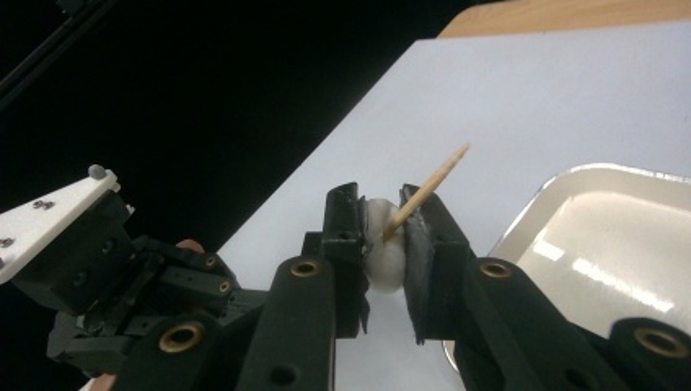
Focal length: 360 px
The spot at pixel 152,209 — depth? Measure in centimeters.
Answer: 90.1
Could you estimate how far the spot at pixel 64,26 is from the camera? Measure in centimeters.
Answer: 74.6
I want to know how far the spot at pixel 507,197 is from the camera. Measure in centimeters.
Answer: 25.9
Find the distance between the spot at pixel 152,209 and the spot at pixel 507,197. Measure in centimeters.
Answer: 88.7
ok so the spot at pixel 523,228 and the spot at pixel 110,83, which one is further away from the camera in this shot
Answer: spot at pixel 110,83
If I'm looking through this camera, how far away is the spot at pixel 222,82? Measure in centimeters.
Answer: 86.7
